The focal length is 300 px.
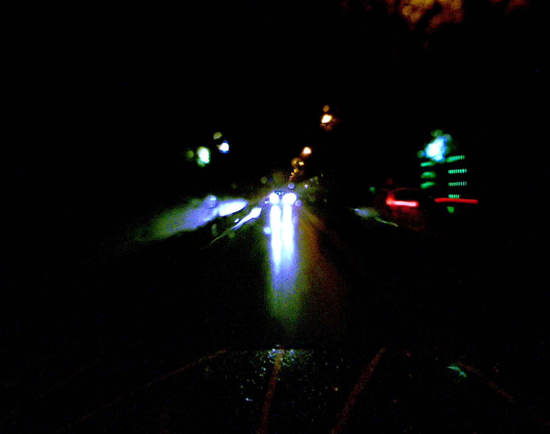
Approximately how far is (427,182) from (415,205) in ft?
30.0

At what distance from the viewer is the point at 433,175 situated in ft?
44.1

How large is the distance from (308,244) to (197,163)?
20.2ft

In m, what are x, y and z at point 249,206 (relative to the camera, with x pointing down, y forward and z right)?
(-1.03, 29.36, -2.50)

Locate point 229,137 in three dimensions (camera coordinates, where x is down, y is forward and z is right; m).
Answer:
(-4.35, 16.42, -2.52)

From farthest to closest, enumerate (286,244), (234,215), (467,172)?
(234,215)
(467,172)
(286,244)

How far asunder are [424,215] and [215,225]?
32.4 feet

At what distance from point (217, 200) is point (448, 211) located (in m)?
12.7

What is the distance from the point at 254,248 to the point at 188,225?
3339 mm

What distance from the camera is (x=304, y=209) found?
26563 mm

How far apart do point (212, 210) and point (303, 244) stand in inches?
281

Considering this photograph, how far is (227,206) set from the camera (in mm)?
18457

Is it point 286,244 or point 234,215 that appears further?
point 234,215

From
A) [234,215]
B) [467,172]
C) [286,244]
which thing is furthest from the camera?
[234,215]

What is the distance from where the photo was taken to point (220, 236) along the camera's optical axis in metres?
10.7

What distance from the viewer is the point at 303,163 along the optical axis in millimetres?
35147

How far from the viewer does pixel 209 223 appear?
14.0 metres

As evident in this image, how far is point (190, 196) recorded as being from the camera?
12.0m

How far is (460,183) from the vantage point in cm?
1151

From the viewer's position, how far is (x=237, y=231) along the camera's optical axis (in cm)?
1293

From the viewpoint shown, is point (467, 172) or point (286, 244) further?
point (467, 172)

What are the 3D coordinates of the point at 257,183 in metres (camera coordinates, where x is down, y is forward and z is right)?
(-4.56, 40.77, -2.35)
